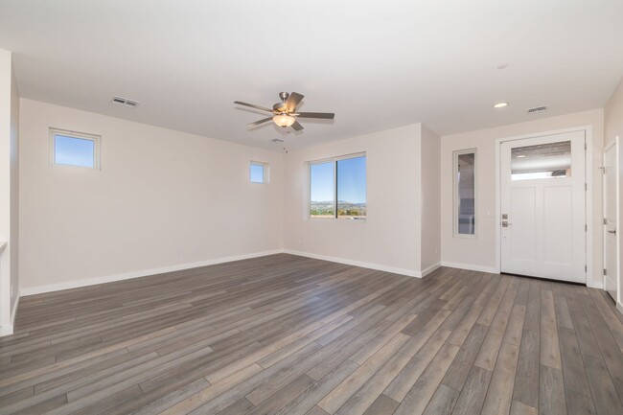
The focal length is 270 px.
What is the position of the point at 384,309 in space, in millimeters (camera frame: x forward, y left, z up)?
(3322, -915, -1268)

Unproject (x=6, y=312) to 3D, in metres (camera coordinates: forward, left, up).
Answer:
(2.64, 3.03, -1.05)

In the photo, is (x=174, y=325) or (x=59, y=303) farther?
(x=59, y=303)

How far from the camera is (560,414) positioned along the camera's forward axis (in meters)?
1.64

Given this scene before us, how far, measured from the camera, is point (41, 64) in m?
2.90

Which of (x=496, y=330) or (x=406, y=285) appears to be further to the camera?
(x=406, y=285)

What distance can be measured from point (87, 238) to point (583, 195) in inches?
318

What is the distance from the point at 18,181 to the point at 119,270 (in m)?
1.89

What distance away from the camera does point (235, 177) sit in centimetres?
637

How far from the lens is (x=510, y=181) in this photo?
495cm

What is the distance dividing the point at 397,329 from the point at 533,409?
3.96 ft

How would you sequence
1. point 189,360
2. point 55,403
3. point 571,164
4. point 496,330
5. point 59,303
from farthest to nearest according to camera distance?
point 571,164 > point 59,303 > point 496,330 > point 189,360 > point 55,403

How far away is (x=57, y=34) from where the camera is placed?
238 cm

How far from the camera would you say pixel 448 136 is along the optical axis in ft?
18.5

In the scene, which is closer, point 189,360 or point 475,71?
point 189,360

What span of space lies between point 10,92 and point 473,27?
4.44m

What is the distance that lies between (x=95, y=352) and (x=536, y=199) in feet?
21.2

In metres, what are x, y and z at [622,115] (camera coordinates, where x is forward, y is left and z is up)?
(3.22, -3.77, 1.11)

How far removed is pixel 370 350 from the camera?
2.37m

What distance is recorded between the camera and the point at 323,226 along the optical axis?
21.3ft

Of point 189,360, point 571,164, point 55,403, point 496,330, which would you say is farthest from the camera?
point 571,164

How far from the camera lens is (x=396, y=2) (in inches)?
78.5

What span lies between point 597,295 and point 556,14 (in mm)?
3894
